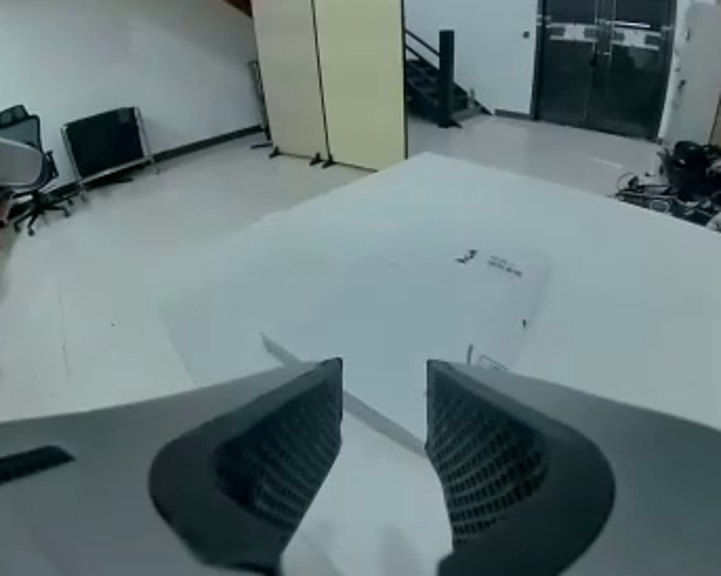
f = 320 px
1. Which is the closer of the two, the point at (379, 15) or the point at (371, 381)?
the point at (371, 381)
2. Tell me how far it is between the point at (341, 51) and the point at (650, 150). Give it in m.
~3.94 meters
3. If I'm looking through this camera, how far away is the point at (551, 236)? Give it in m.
~0.37 meters
